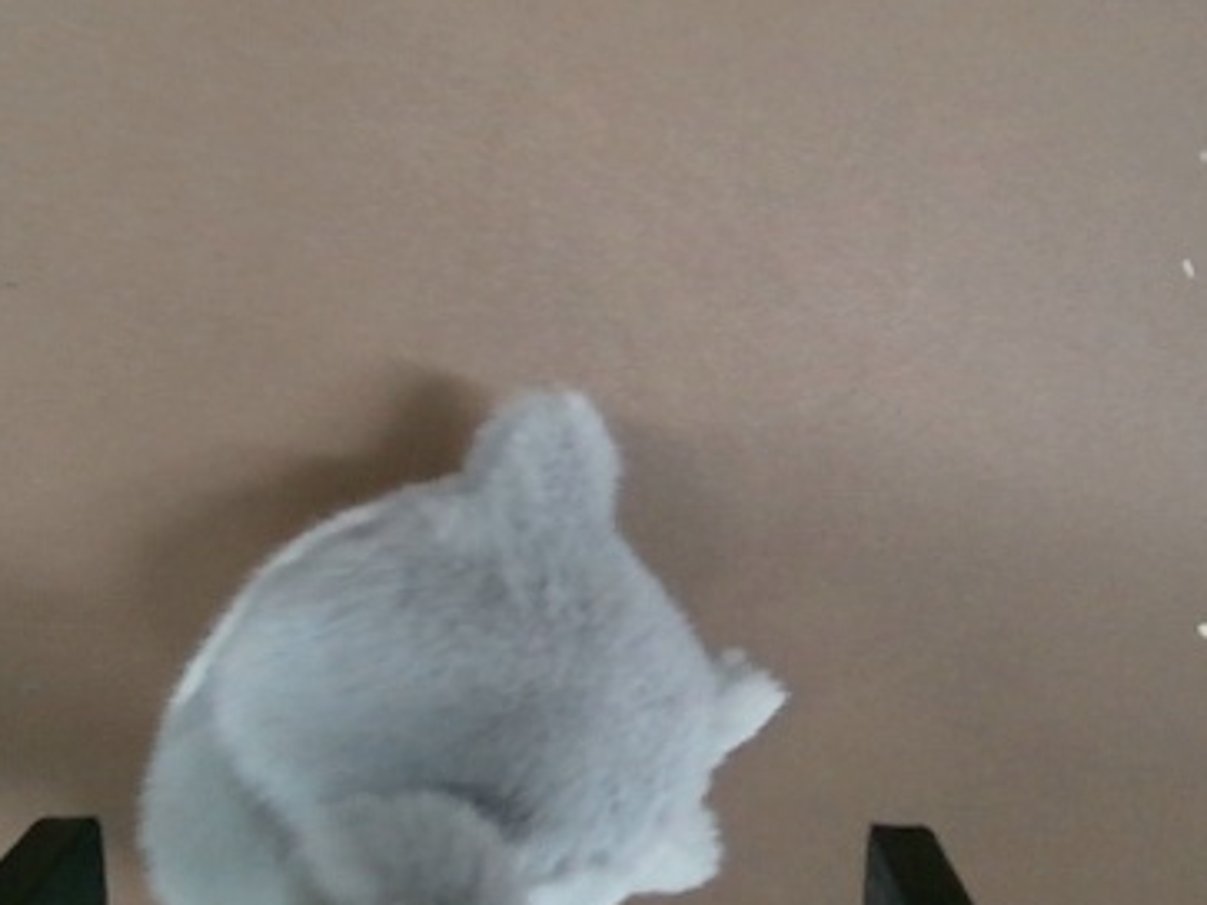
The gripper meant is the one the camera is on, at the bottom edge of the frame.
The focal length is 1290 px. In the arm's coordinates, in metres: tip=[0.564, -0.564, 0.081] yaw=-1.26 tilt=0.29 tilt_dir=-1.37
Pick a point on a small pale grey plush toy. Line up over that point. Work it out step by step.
Small pale grey plush toy: pixel (443, 746)
Where the gripper would land: (484, 897)
Error right in the picture ≈ 0.000 m
Error up in the picture ≈ 0.012 m
Picture right, in the arm's axes = (cos(yaw), sin(yaw)) = (cos(-1.26), sin(-1.26)) = (0.306, -0.952)
Picture up, in the arm's axes = (-sin(yaw), cos(yaw)) = (0.952, 0.306)
Move = error right · picture right + error up · picture up = 0.000 · (0.306, -0.952) + 0.012 · (0.952, 0.306) = (0.011, 0.004) m
New position = tip + move = (0.564, -0.564) + (0.011, 0.004) = (0.575, -0.560) m
Length of the move = √(0.011² + 0.004²) = 0.012 m
Lined up to begin with (within 0.02 m)? 0.012 < 0.02, so yes
